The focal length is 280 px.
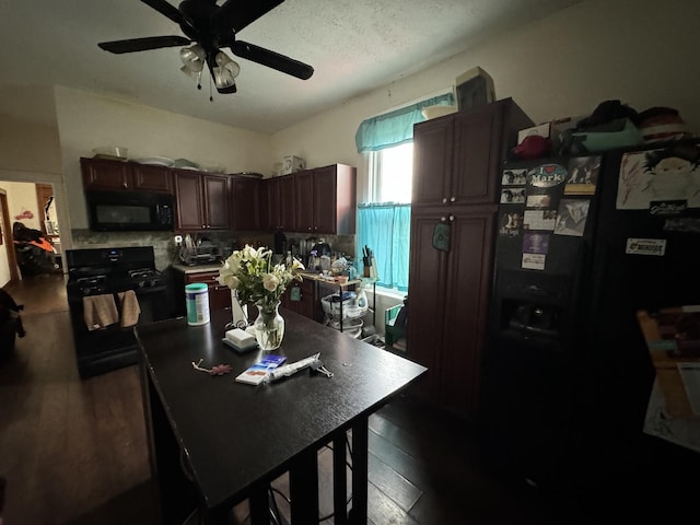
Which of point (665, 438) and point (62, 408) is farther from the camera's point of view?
point (62, 408)

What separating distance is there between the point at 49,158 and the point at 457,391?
6274 millimetres

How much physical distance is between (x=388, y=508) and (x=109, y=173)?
3.91 m

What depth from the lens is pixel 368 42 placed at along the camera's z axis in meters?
2.19

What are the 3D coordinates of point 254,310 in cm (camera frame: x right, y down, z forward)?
(-62, 31, 183)

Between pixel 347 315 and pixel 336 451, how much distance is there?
5.66 ft

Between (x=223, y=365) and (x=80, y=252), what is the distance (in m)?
2.76

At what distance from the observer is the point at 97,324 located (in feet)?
8.38

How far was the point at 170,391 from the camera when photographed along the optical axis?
94 cm

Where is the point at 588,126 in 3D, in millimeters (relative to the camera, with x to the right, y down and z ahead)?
(1170, -666, 1375)

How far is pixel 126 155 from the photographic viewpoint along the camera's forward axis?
3170 millimetres

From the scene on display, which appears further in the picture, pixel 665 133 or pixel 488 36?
pixel 488 36

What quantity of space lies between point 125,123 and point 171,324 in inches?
124

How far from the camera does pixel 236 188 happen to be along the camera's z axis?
12.8 ft

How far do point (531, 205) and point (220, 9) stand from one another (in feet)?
5.80

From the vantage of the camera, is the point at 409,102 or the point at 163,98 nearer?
the point at 409,102

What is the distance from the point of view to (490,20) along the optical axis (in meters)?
1.95

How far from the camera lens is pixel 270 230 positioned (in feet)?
13.9

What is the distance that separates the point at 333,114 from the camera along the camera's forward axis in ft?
11.4

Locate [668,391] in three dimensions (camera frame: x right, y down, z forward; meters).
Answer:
(1.21, 0.49, 1.07)

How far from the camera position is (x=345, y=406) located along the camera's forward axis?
873 mm

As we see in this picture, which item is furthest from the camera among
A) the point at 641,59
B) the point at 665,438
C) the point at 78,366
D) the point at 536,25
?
the point at 78,366

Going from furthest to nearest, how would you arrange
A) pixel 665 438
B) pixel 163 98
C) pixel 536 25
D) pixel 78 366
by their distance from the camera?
pixel 163 98 > pixel 78 366 > pixel 536 25 > pixel 665 438
